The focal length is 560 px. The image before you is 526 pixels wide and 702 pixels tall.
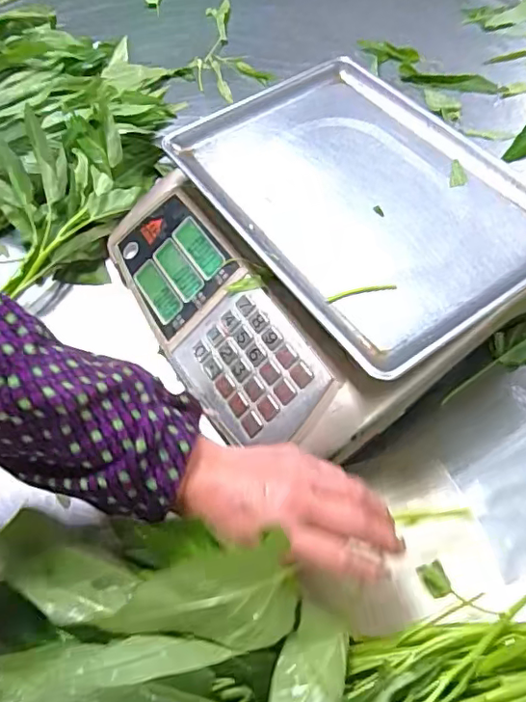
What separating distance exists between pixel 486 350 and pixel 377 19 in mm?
586

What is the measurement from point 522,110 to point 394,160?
296 millimetres

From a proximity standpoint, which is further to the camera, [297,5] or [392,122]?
[297,5]

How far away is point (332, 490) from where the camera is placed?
369mm

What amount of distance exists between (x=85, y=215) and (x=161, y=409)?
29.5cm

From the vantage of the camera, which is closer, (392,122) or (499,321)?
(499,321)

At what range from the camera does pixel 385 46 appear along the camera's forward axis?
77.2 centimetres

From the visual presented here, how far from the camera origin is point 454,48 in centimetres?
75.6

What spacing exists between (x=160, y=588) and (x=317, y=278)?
25.0cm

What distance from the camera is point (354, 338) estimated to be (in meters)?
0.427

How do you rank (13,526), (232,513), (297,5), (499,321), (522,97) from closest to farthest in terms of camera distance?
(232,513), (13,526), (499,321), (522,97), (297,5)

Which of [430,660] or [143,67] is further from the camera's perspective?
[143,67]

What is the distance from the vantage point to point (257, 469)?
375 mm

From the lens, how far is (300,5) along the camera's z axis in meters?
0.871

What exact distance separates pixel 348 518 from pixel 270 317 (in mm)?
181

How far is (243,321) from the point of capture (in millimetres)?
491

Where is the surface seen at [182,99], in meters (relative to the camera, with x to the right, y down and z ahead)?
(-0.113, -0.353, 0.743)

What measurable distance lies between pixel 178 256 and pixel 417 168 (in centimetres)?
24.7

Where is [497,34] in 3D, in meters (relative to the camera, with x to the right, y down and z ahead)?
(0.354, -0.476, 0.779)

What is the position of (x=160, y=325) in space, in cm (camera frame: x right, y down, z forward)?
(-9.8, -2.6, 53.5)

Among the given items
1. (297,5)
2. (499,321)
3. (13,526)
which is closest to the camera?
(13,526)

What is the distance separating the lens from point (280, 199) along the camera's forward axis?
1.660 ft

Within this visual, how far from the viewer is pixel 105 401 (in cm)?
36.9
